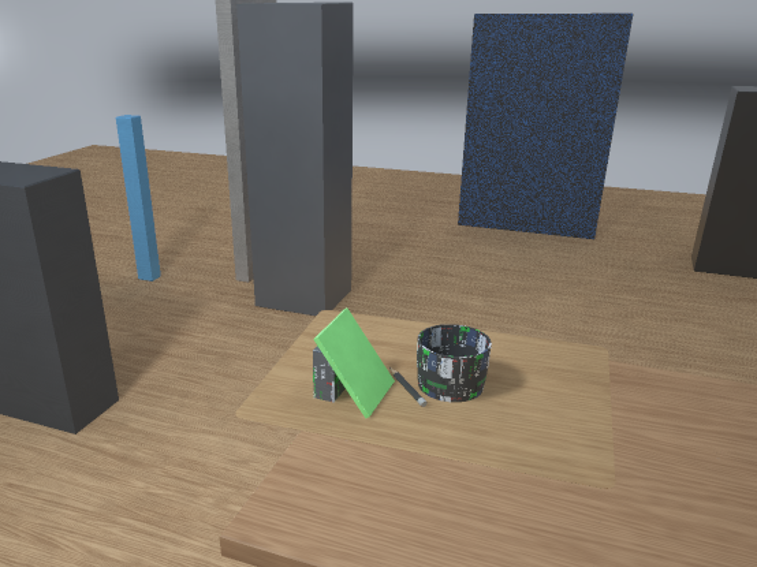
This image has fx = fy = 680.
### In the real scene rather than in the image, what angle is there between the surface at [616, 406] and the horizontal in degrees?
0 deg

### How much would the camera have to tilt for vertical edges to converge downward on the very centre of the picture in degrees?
68 deg

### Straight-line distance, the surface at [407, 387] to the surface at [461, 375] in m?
0.082 m

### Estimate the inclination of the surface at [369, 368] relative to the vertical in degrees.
36 deg

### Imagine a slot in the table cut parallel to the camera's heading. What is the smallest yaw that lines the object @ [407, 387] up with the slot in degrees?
25 deg

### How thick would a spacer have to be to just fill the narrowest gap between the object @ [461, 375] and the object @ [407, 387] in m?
0.011 m

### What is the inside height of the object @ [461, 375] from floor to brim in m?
0.070 m

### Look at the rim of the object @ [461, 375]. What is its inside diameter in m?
0.096 m

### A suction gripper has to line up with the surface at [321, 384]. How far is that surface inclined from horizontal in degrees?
90 deg

